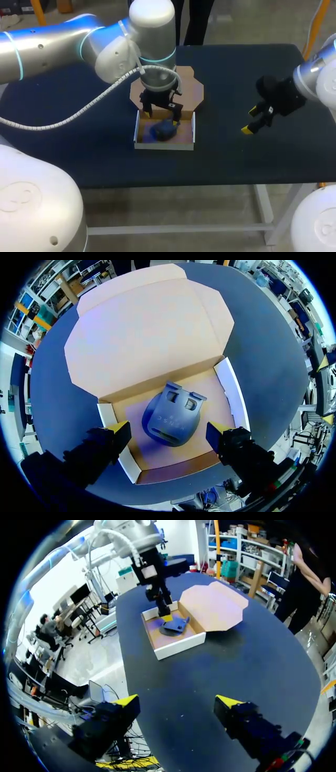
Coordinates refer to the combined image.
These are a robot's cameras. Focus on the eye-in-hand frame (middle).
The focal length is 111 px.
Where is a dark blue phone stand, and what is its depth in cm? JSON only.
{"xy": [171, 418], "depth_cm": 14.0}
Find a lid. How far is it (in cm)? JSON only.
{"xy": [147, 333], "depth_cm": 12.0}
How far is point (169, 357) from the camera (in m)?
0.128
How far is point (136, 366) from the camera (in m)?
0.126
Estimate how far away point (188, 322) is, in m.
0.121
